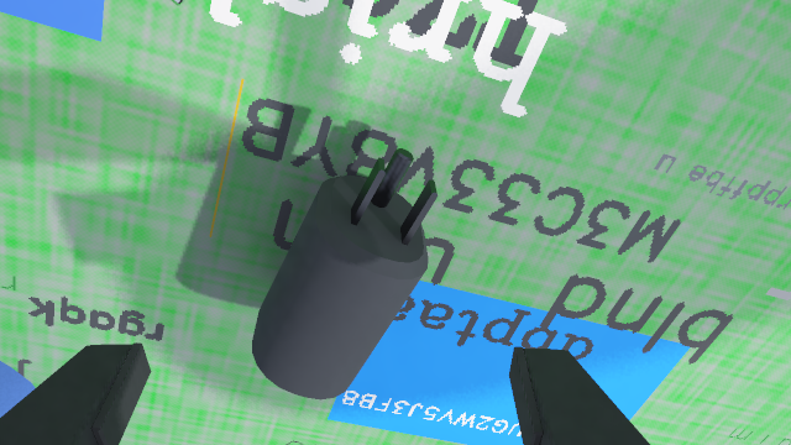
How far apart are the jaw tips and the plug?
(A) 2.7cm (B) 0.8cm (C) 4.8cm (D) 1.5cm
(A) 2.7cm

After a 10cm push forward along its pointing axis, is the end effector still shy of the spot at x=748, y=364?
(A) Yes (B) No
(B) No

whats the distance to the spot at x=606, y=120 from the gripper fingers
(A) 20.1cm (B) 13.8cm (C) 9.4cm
(C) 9.4cm

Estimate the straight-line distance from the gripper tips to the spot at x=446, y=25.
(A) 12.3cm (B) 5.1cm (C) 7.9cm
(C) 7.9cm

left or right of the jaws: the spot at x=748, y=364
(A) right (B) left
(A) right

